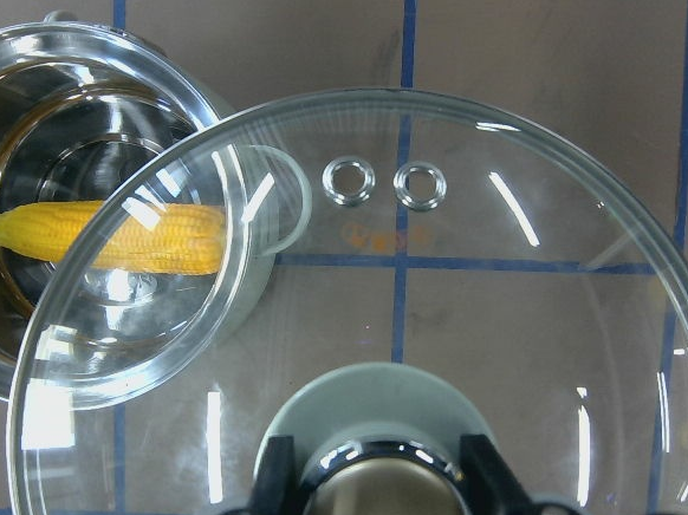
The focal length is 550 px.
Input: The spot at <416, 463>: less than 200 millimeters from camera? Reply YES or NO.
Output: YES
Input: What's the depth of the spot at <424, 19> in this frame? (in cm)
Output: 45.2 centimeters
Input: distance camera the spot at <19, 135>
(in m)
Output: 0.400 meters
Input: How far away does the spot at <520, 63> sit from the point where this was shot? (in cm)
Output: 45.4 centimeters
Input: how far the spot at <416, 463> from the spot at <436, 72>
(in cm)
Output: 38.8 centimeters
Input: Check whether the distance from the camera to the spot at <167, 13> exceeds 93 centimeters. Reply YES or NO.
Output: NO
